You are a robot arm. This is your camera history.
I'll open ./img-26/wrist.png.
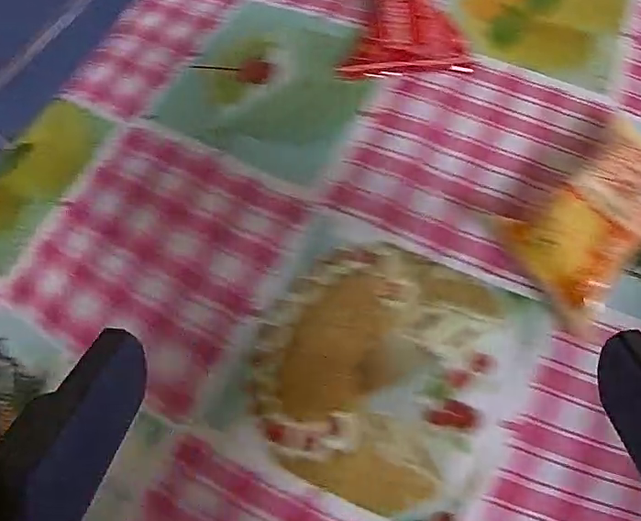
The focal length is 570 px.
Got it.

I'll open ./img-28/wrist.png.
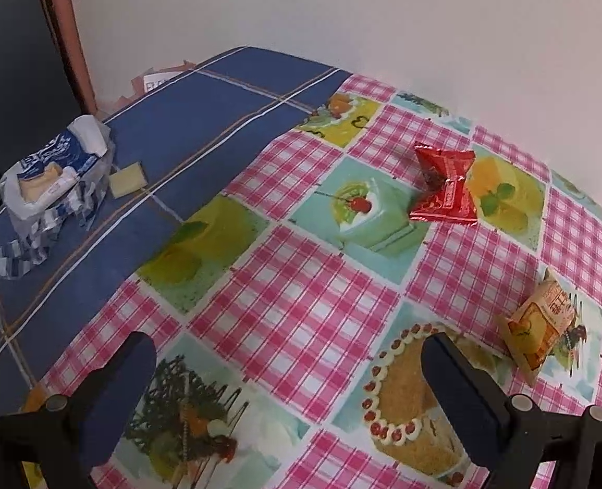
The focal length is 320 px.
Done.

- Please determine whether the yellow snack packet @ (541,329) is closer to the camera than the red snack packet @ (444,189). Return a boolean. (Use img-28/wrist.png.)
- true
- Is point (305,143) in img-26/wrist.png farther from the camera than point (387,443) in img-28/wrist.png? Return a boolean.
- true
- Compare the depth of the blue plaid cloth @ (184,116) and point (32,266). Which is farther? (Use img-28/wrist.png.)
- the blue plaid cloth @ (184,116)
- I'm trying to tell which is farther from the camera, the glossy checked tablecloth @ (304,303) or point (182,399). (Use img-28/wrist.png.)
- the glossy checked tablecloth @ (304,303)
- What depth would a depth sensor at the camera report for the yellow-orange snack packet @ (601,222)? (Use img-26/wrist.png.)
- approx. 21.5 cm
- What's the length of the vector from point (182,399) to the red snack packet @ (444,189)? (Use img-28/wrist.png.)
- approx. 27.9 cm
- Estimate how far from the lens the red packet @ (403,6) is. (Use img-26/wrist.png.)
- approx. 27.2 cm
